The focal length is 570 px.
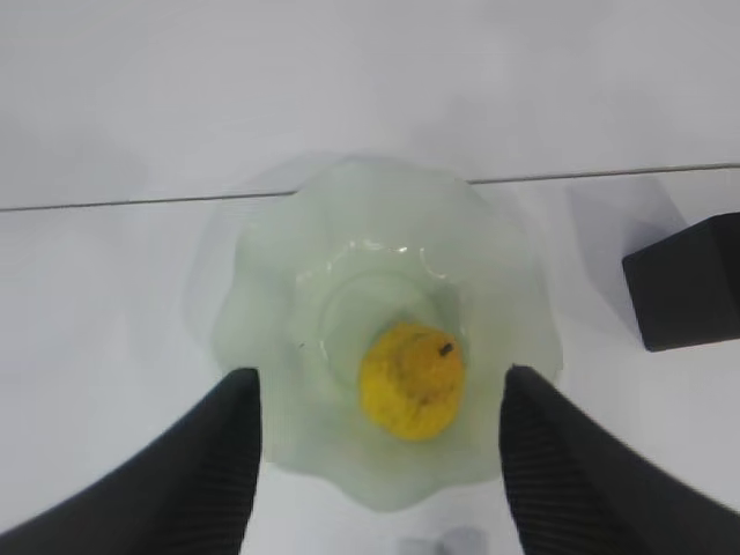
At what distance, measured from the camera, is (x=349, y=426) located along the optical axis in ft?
1.263

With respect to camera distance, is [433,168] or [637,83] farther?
[637,83]

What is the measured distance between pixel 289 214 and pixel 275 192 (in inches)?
2.28

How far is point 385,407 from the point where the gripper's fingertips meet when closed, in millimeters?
227

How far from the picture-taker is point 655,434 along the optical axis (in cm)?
40.9

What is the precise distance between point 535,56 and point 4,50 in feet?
1.356

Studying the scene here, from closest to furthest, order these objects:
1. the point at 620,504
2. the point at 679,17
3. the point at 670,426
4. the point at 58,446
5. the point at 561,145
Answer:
the point at 620,504
the point at 58,446
the point at 670,426
the point at 561,145
the point at 679,17

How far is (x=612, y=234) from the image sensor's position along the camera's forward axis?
1.456ft

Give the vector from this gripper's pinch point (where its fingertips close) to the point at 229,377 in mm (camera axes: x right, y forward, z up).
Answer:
(-30, -10, 9)

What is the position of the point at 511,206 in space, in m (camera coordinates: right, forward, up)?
(0.109, 0.440, 0.041)

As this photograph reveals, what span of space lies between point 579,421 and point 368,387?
26.1 centimetres

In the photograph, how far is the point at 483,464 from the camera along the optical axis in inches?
15.41

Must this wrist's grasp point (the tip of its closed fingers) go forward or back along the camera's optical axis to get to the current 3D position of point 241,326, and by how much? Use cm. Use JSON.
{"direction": "forward", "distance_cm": 23.2}

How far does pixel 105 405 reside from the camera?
374 mm

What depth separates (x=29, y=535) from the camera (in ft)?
0.211

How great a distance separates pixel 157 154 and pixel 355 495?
27.8 centimetres

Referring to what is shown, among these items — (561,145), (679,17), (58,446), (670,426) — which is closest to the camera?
(58,446)

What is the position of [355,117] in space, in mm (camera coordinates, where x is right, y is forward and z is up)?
(-12, 445, 111)

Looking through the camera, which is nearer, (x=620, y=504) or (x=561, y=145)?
(x=620, y=504)

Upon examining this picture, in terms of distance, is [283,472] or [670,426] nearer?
[283,472]

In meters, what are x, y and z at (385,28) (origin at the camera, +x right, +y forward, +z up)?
(0.012, 0.467, 0.188)

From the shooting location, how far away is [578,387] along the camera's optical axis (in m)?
0.411

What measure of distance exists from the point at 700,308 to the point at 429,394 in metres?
0.181

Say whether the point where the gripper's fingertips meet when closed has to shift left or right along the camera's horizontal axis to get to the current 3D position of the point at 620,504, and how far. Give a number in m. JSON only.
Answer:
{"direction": "right", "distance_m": 0.029}

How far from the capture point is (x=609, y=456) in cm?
8.4

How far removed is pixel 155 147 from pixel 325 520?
0.287 metres

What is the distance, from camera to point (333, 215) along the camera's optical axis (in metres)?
0.388
